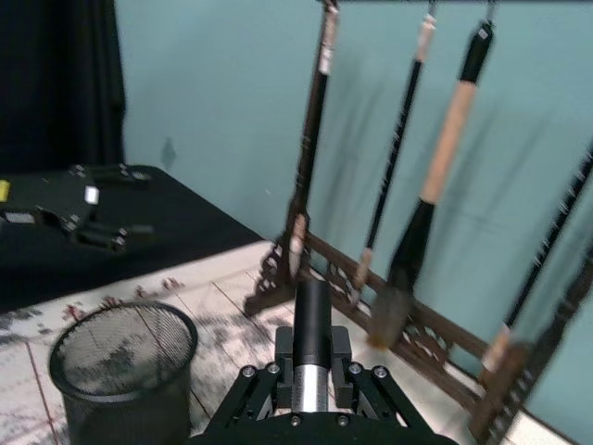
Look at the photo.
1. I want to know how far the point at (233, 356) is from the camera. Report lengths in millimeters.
350 mm
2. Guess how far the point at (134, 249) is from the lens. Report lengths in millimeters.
485 mm
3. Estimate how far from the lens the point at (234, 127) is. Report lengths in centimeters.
58.9 cm
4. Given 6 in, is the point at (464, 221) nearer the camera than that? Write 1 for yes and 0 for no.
0
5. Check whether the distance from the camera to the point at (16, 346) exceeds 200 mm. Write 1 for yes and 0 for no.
1
